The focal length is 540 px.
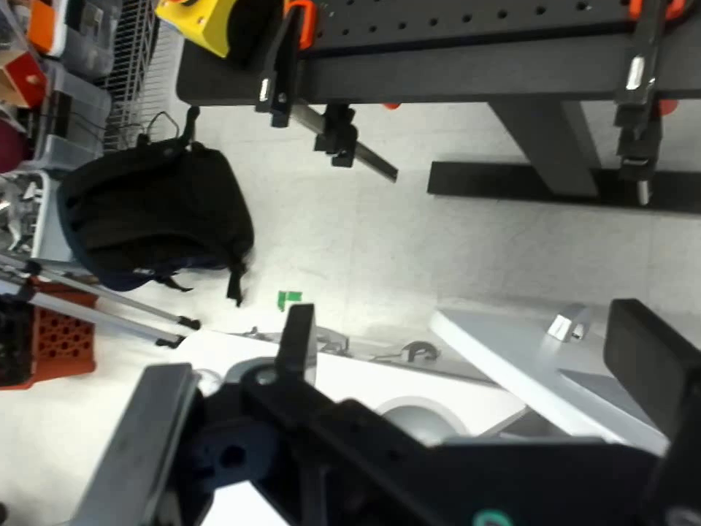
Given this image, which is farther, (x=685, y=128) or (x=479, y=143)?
(x=479, y=143)

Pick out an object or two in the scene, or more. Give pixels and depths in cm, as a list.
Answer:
- white counter [360,377]: 74.9 cm

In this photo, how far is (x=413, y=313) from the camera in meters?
1.185

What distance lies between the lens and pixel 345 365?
0.761m

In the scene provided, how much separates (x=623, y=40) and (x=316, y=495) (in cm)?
35.9

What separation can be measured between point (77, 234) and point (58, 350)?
51.6 centimetres

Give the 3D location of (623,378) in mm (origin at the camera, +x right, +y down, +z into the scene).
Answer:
(77, 33, 149)

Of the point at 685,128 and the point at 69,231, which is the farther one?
the point at 69,231

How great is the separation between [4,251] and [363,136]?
3.049ft

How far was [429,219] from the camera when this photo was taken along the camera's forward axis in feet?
3.934

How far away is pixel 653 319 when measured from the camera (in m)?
0.138

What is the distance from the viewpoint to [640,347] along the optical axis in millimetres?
139

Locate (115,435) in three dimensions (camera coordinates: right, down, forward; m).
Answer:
(-0.042, 0.030, 0.096)

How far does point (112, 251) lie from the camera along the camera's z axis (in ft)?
4.307

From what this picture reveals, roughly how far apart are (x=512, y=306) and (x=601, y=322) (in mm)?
169

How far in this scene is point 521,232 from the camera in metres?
1.105

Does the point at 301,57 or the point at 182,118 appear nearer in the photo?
the point at 301,57

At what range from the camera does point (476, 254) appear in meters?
1.140
